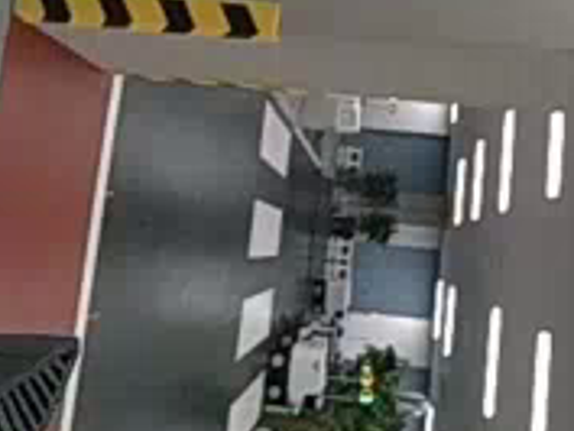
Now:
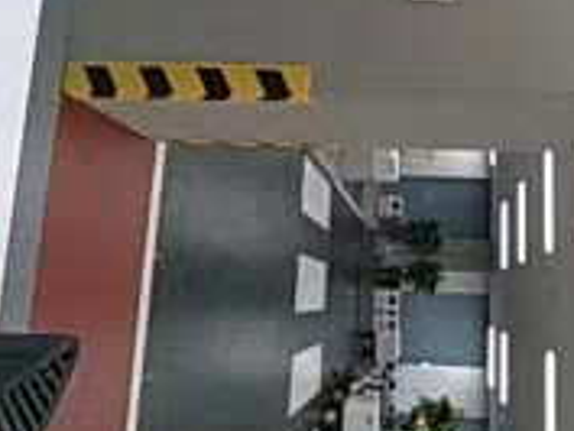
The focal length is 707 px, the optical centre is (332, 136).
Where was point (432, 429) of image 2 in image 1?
[377, 376]
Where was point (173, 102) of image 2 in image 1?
[132, 32]
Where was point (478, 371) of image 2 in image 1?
[424, 322]
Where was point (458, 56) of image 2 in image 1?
[436, 3]
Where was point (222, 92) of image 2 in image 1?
[184, 25]
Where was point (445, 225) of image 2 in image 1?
[402, 178]
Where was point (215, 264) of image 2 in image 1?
[169, 205]
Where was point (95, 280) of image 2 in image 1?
[42, 215]
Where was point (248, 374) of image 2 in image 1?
[197, 316]
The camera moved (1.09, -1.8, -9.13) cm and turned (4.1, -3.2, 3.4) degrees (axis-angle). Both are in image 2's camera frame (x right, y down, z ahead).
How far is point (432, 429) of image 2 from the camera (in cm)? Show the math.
Same point in image 1: (377, 376)
Lens distortion: small
With the camera's turn undone = (377, 376) rotated by (-4.1, 3.2, -3.4) degrees = (435, 431)
Shift in x = 435 − 432 = 3 px, too small to triangulate
Estimated depth ≈ 929.2 cm
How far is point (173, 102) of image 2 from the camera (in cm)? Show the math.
Same point in image 1: (132, 32)
Lens distortion: small
With the camera's turn undone = (132, 32) rotated by (-4.1, 3.2, -3.4) degrees = (171, 95)
Shift in y = 95 − 102 = -7 px, too small to triangulate
Estimated depth ≈ 227.1 cm
